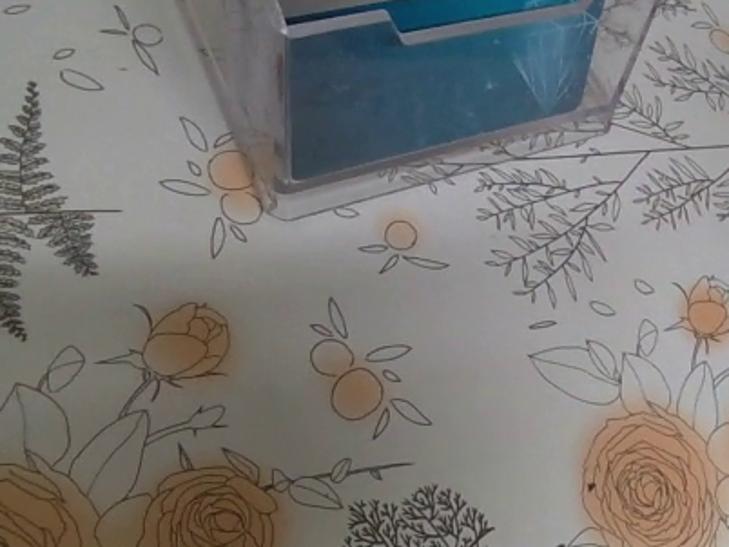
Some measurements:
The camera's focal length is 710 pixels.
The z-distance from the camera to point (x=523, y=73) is 18 centimetres.
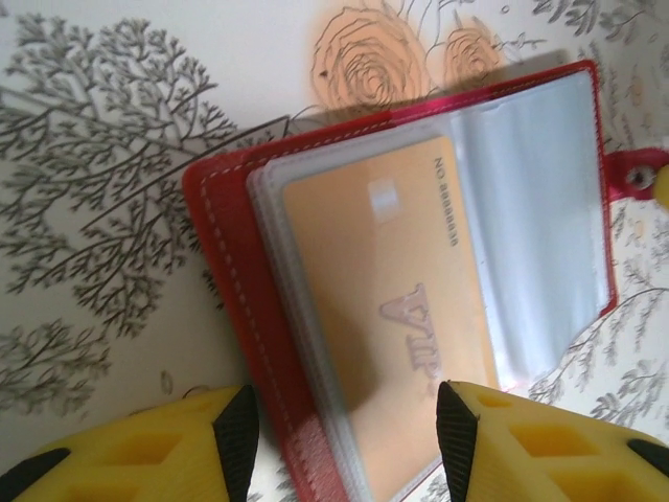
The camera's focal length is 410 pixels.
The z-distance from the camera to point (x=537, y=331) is 14 centimetres.
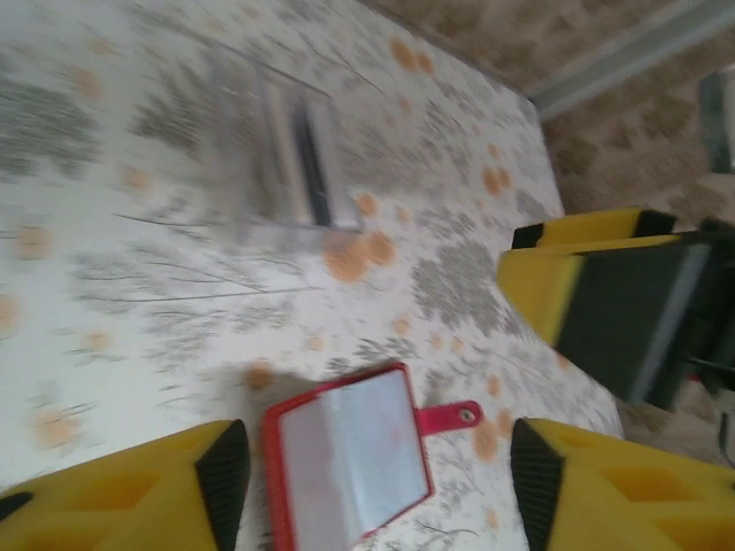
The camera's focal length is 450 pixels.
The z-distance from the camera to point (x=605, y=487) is 6 centimetres.
